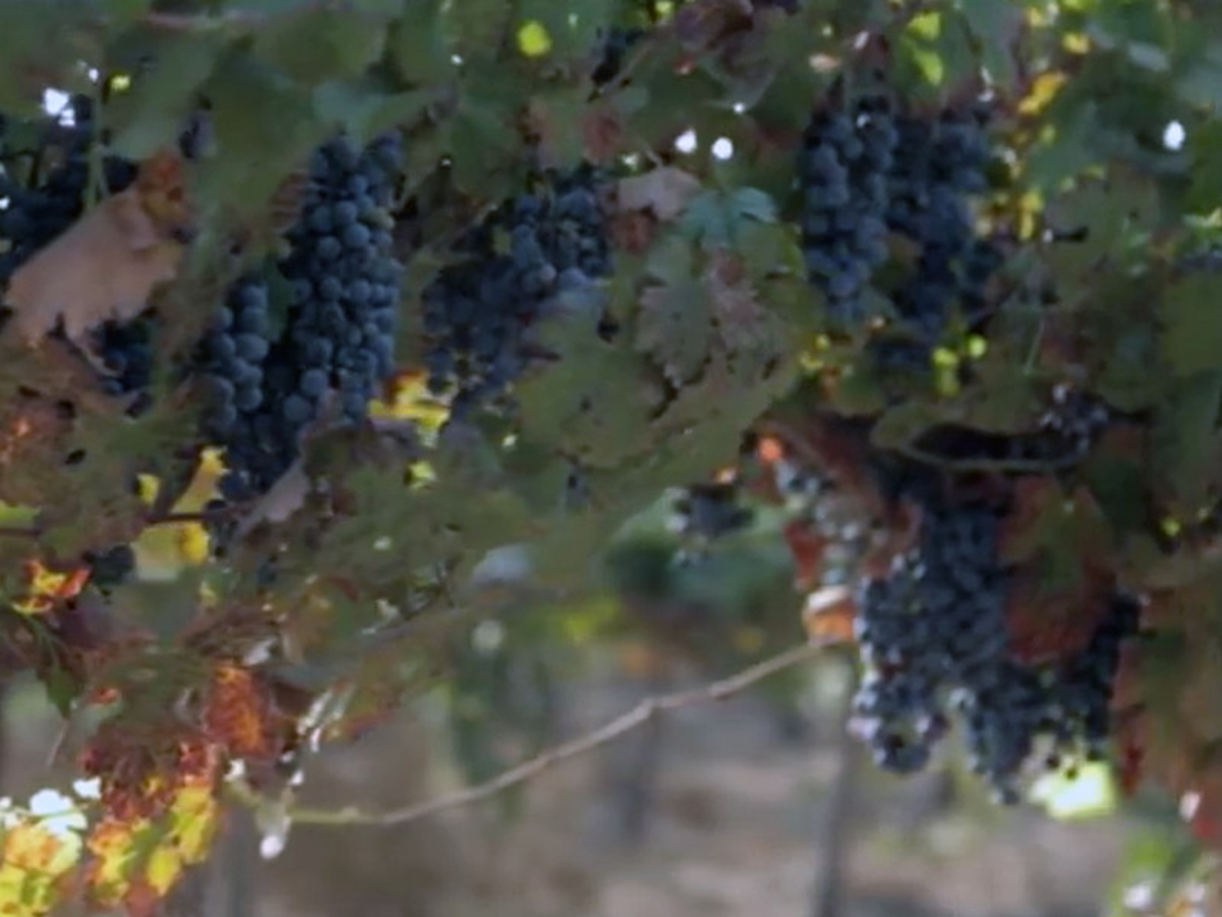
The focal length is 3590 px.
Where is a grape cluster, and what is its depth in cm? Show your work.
Location: (313, 323)
Endpoints: (231, 497), (390, 136)
Size in the image = √((390 - 231)² + (497 - 136)²) = 394 px
True size ≈ 14.5 cm
Distance = focal length × true size / size in the image = 3590 × 14.5 / 394 = 132.1 cm
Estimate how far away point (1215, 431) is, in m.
1.583
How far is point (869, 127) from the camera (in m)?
1.484
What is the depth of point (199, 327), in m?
1.298
